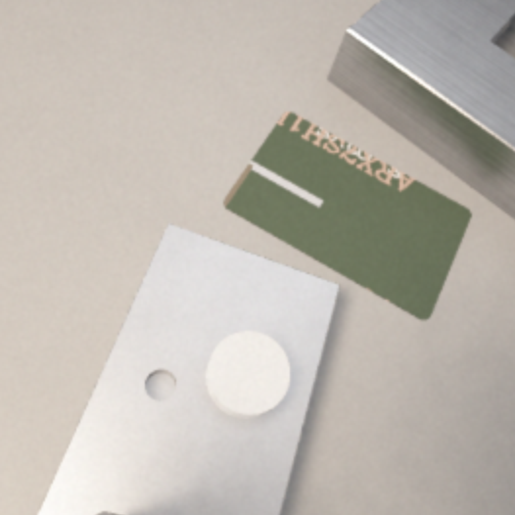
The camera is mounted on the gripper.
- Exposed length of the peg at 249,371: 0.7 cm
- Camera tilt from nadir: 25 degrees
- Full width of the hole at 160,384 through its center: 0.9 cm
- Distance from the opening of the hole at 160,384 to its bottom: 0.5 cm
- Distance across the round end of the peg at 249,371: 2.4 cm
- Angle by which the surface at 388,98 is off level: 90 degrees
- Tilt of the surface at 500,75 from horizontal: 0 degrees
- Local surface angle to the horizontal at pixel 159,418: 0 degrees
